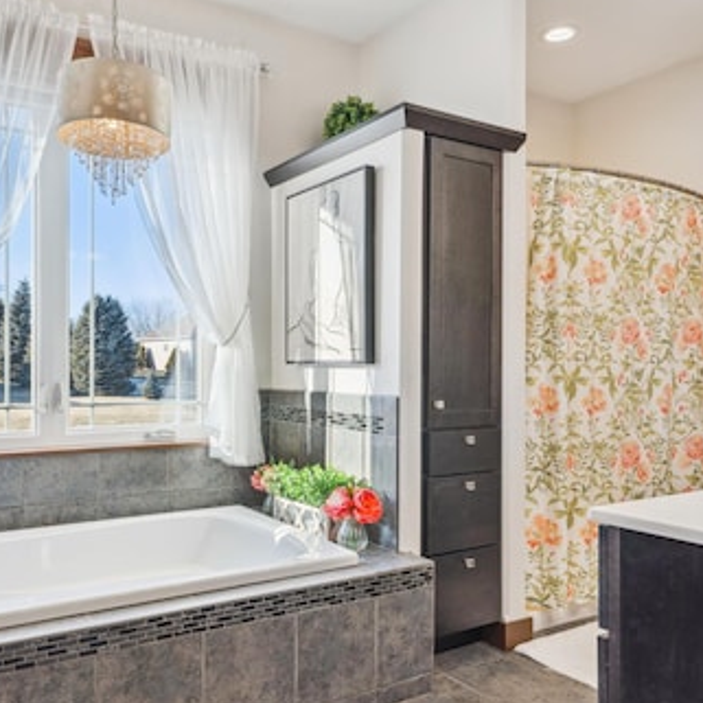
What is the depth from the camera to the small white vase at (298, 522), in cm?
274.8
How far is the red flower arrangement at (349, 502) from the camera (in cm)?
263.7
